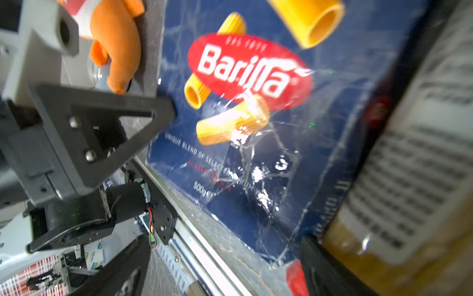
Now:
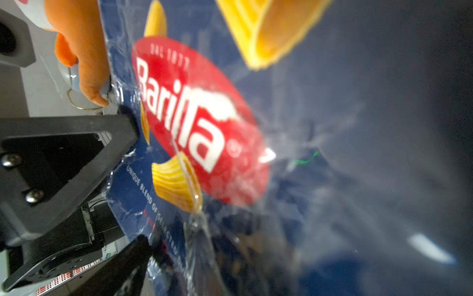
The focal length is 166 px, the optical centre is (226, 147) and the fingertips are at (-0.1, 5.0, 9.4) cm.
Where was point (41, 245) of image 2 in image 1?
[69, 215]
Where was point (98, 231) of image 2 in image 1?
[112, 209]
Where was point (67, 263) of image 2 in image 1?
[87, 234]
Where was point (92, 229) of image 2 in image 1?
[109, 207]
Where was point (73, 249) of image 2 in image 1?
[93, 223]
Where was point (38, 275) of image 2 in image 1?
[59, 242]
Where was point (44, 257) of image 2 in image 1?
[71, 226]
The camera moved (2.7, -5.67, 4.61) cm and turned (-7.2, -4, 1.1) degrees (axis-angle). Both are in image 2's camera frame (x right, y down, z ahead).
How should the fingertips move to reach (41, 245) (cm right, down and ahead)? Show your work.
In image 1: (69, 215)
Lens distortion: small
With the camera's turn undone = (69, 215) rotated by (7.2, 4, -1.1) degrees = (96, 191)
Disparity in x = 96 - 41 = 55 px
Pixels from centre = 96 - 226 = -130 px
Depth = (focal length · move right - pixels from centre · move ahead) / disparity = (166 · 2.7 - (-130) · 4.61) / 55 = (448.2 - (-599.3)) / 55 = 1047.5 / 55 = 19.0 cm
Right of the camera ≈ -21.3 cm
Down from the camera ≈ 10.4 cm
Offset = (right, down, depth) - fingertips = (-21.3, 10.4, 19.0) - (-0.1, 5.0, 9.4) = (-21.2, 5.4, 9.6) cm
Between the fingers? no
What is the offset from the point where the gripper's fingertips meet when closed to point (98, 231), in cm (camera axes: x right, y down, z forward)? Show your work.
In image 1: (112, 209)
Lens distortion: small
With the camera's turn undone = (112, 209) rotated by (7.2, 4, -1.1) degrees = (133, 186)
Disparity in y = 186 - 231 = -45 px
Pixels from centre = 186 - 147 = 39 px
Depth = (focal length · move down - pixels from centre · move ahead) / disparity = (166 · (-5.67) - 39 · 4.61) / (-45) = (-941.22 - 179.79) / (-45) = -1121.01 / (-45) = 24.9 cm
Right of the camera ≈ -19.2 cm
Down from the camera ≈ 11.7 cm
Offset = (right, down, depth) - fingertips = (-19.2, 11.7, 24.9) - (-0.1, 5.0, 9.4) = (-19.1, 6.7, 15.5) cm
Between the fingers? no
